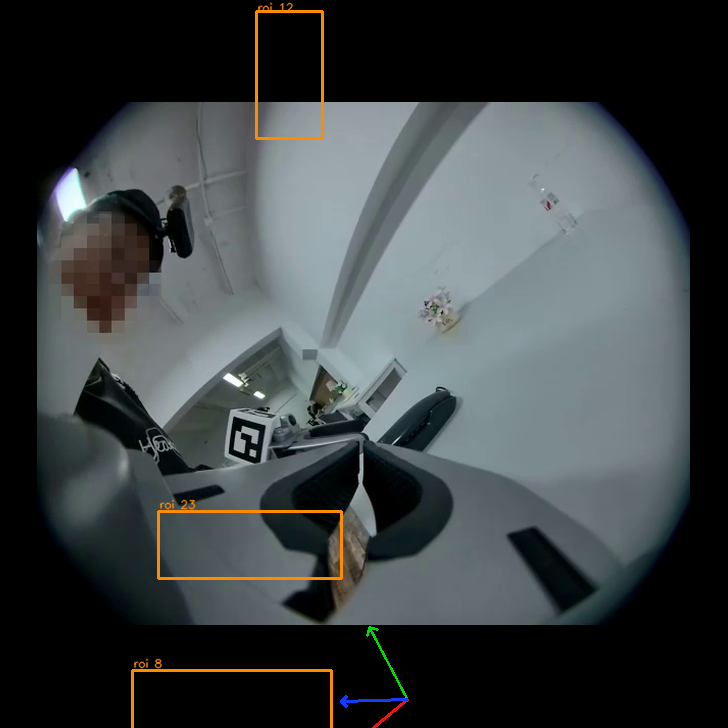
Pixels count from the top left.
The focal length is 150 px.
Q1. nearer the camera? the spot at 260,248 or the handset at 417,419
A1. Depth-wise, of the spot at 260,248 and the handset at 417,419, the nearer is the handset at 417,419.

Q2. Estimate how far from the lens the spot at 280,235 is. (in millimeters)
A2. The estimated depth of the spot at 280,235 from the camera is 983 millimetres.

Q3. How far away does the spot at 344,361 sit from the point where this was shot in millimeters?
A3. From where the picture was taken, the spot at 344,361 is about 1946 millimetres away.

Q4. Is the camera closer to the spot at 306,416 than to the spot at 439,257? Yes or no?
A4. No

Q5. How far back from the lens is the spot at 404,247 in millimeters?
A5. The spot at 404,247 appears at a camera distance of 712 millimetres.

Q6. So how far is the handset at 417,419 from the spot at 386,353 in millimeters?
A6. As the crow flies, the handset at 417,419 to the spot at 386,353 is 1202 millimetres.

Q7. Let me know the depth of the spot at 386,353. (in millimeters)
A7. Seen from the camera, the spot at 386,353 lies at a depth of 1412 millimetres.

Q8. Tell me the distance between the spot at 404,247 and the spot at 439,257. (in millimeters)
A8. The spot at 439,257 lies at a distance from the spot at 404,247 of about 199 millimetres.

